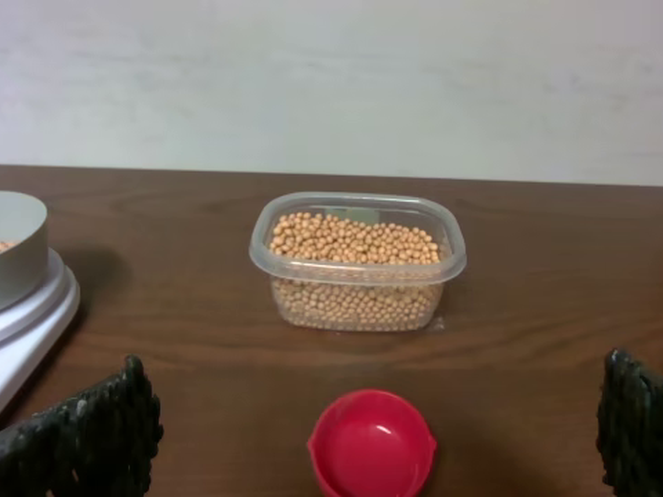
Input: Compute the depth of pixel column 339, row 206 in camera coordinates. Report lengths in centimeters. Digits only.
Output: 39.6
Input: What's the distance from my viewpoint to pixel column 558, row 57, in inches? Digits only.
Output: 21.1
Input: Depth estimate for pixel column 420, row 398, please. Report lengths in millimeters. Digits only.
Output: 300
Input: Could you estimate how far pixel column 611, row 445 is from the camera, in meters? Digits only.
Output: 0.082
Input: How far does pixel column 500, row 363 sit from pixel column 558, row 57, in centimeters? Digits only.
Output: 42.1
